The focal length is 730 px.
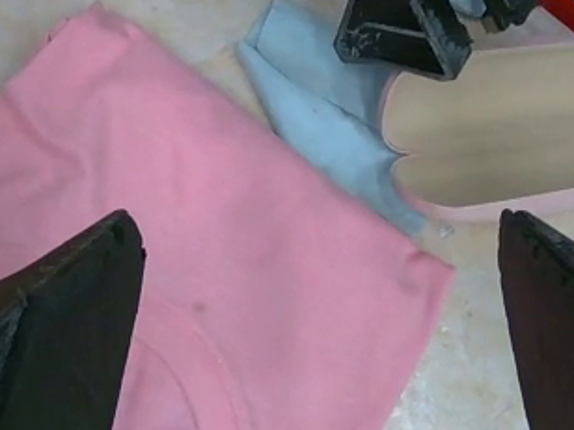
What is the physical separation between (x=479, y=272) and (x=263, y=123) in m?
0.140

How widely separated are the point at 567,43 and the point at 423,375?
0.625 feet

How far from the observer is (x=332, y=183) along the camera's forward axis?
1.182 ft

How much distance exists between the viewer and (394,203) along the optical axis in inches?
15.20

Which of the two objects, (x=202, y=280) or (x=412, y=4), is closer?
(x=412, y=4)

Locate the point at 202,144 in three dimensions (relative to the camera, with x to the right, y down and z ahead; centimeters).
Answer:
(-3.9, -3.3, 33.7)

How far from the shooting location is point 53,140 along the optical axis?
0.322 m

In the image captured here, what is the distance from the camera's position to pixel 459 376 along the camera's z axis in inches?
14.78

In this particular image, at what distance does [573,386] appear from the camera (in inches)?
4.22

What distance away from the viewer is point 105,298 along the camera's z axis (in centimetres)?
12.7

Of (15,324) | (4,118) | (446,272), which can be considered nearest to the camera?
(15,324)

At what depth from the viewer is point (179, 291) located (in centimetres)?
32.5

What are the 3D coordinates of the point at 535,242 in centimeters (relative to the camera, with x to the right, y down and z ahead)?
(4.3, 0.5, 12.5)

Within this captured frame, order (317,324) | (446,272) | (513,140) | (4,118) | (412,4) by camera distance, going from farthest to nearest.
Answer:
(513,140)
(446,272)
(317,324)
(4,118)
(412,4)

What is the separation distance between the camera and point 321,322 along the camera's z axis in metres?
0.348

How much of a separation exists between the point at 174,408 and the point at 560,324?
236mm

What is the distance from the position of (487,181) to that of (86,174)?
0.654 feet

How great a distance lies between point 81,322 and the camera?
115 mm

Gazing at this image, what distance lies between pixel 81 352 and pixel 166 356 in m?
0.211

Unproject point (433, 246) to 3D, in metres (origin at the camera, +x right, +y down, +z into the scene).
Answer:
(0.078, 0.016, 0.387)

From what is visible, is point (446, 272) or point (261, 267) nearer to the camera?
point (261, 267)

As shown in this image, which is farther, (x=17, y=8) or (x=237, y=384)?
(x=17, y=8)

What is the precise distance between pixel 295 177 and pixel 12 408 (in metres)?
0.263
